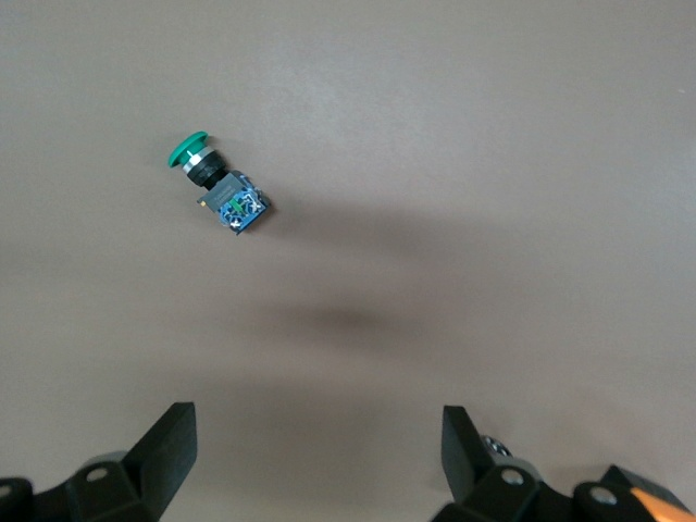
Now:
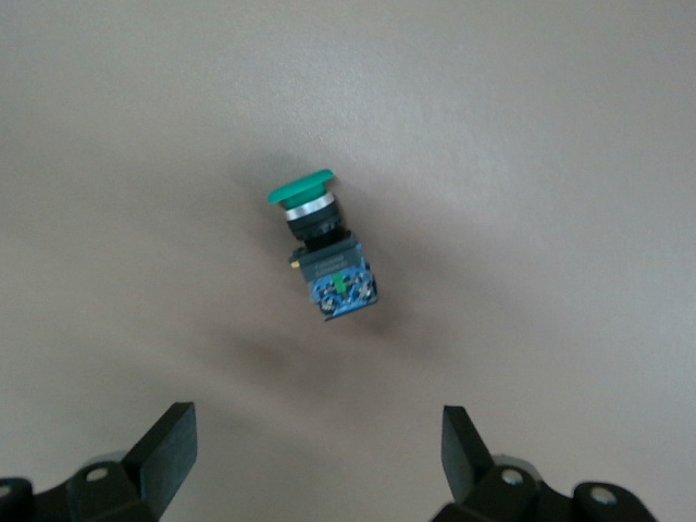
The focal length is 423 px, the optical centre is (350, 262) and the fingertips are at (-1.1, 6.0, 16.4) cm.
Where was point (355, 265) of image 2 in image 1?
[241, 189]
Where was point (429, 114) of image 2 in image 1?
[260, 71]
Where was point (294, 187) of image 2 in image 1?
[179, 149]
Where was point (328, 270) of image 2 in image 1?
[224, 198]
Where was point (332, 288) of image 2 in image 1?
[233, 211]
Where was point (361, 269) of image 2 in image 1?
[248, 191]
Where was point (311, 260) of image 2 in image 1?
[211, 196]
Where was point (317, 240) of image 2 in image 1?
[209, 181]
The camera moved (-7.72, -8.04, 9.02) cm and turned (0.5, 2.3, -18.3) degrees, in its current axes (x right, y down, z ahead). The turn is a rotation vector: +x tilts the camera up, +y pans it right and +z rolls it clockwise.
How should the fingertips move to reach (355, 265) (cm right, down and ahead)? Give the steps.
Match in image 1: (241, 189)
Lens distortion: small
Without the rotation = (241, 189) rotated by (-0.5, -2.3, 18.3) degrees = (251, 159)
Parallax in y = 159 - 265 = -106 px
Pixels from centre = 159 - 262 = -103 px
Depth = (focal length × move down - pixels from centre × move ahead) / parallax = (423 × (-8.04) - (-103) × 9.02) / (-106) = (-3400.92 - (-929.06)) / (-106) = -2471.86 / (-106) = 23.3 cm
Right of the camera = (x - centre x) × depth / focal length = (355 - 350) × 23.3 / 423 = 0.3 cm
Down from the camera = (y - centre y) × depth / focal length = (265 - 262) × 23.3 / 423 = 0.2 cm
Offset = (right, down, depth) - fingertips = (0.3, 0.2, 23.3) - (-1.1, 6.0, 16.4) = (1.4, -5.8, 6.9) cm
Between the fingers? no
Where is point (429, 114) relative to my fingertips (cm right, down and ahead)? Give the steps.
Match in image 1: (260, 71)
Lens distortion: small
Without the rotation = (260, 71) rotated by (-0.5, -2.3, 18.3) degrees = (307, 53)
Parallax in x = 307 - 429 = -122 px
Pixels from centre = 307 - 350 = -43 px
Depth = (focal length × move right - pixels from centre × move ahead) / parallax = (423 × (-7.72) - (-43) × 9.02) / (-122) = (-3265.56 - (-387.86)) / (-122) = -2877.7 / (-122) = 23.6 cm
Right of the camera = (x - centre x) × depth / focal length = (429 - 350) × 23.6 / 423 = 4.4 cm
Down from the camera = (y - centre y) × depth / focal length = (114 - 262) × 23.6 / 423 = -8.3 cm
Offset = (right, down, depth) - fingertips = (4.4, -8.3, 23.6) - (-1.1, 6.0, 16.4) = (5.5, -14.3, 7.2) cm
Between the fingers? no
